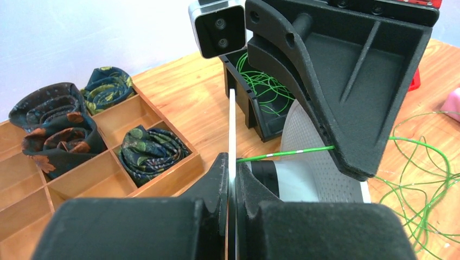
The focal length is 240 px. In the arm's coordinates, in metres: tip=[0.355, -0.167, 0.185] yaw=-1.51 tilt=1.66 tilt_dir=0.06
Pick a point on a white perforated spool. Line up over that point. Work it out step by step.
White perforated spool: at (339, 189)
Spot straight below the gripper: (244, 252)
Error right in the picture ≈ 0.061 m
Error up in the picture ≈ -0.021 m (measured in the arm's xy plane; from this camera angle, the point appears above the landing spot)
Picture right, in the arm's axes = (cos(yaw), sin(yaw)) = (cos(-1.51), sin(-1.51)) = (0.061, -0.998)
Picture up, in the arm's axes = (-sin(yaw), cos(yaw)) = (0.998, 0.061)
Move = error right × picture right + error up × picture up = 0.061 × (0.061, -0.998) + (-0.021) × (0.998, 0.061) = (-0.017, -0.062) m
Target = tip + move = (0.355, -0.167) + (-0.017, -0.062) = (0.338, -0.229) m
Length of the move = √((-0.017)² + (-0.062)²) = 0.064 m
Already lined up (within 0.02 m)? 0.064 ≥ 0.02, so no
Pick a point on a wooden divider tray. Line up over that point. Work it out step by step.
Wooden divider tray: at (34, 195)
Spot straight below the gripper: (244, 252)
Error right in the picture ≈ -0.253 m
Error up in the picture ≈ 0.047 m
Picture right, in the arm's axes = (cos(yaw), sin(yaw)) = (cos(-1.51), sin(-1.51)) = (0.061, -0.998)
Picture up, in the arm's axes = (-sin(yaw), cos(yaw)) = (0.998, 0.061)
Move = error right × picture right + error up × picture up = -0.253 × (0.061, -0.998) + 0.047 × (0.998, 0.061) = (0.031, 0.255) m
Target = tip + move = (0.355, -0.167) + (0.031, 0.255) = (0.386, 0.088) m
Length of the move = √(0.031² + 0.255²) = 0.257 m
Already lined up (within 0.02 m)? 0.257 ≥ 0.02, so no
